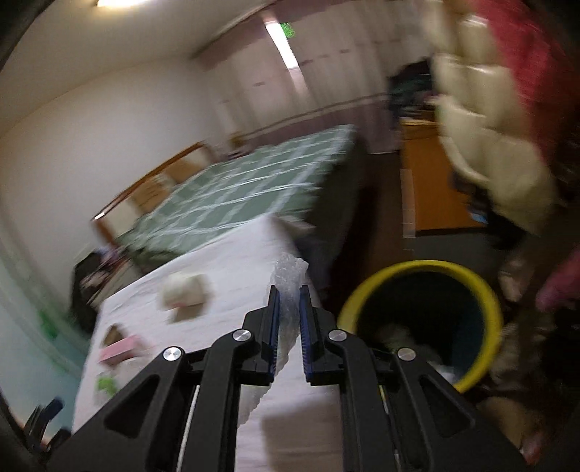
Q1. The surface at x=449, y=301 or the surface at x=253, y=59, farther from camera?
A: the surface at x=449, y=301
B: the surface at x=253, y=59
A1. B

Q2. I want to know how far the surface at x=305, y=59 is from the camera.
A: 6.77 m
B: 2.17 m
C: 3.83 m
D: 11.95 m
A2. B

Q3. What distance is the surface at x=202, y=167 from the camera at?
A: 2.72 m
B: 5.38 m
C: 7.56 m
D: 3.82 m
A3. A

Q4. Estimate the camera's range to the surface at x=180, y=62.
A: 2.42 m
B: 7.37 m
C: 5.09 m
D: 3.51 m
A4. A

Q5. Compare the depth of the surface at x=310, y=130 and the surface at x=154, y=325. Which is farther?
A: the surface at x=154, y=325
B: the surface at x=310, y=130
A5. B

